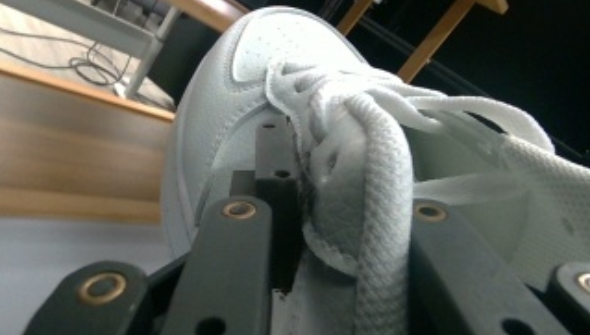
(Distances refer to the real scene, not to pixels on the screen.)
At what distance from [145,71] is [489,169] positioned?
220.0 centimetres

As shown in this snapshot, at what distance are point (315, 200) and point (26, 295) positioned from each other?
230 millimetres

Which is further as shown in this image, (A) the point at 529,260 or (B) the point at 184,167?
(B) the point at 184,167

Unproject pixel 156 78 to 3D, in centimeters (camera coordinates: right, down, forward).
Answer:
(-86.1, -55.1, 245.0)

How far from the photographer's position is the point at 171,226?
0.160 m

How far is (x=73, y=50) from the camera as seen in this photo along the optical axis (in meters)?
2.230

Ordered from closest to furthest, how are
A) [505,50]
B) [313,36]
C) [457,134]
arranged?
1. [457,134]
2. [313,36]
3. [505,50]

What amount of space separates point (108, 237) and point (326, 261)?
0.910ft

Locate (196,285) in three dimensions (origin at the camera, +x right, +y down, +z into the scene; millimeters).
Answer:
(-15, 17, 59)

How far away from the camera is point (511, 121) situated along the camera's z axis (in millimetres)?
127

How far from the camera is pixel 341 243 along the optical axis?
85 millimetres

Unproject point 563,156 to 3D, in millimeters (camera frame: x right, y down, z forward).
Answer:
(771, -33, 1167)

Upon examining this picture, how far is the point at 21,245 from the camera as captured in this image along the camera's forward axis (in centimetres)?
26.0

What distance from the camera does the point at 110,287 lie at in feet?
0.194

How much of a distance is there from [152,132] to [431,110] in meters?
0.429

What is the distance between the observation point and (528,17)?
1273 mm

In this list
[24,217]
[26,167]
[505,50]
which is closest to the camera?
[24,217]

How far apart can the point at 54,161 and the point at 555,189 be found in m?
0.360

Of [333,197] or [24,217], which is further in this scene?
[24,217]

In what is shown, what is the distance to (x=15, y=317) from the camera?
221 mm

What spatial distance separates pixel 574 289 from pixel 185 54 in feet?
8.156

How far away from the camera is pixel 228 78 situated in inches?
6.45

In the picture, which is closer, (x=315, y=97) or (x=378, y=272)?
(x=378, y=272)
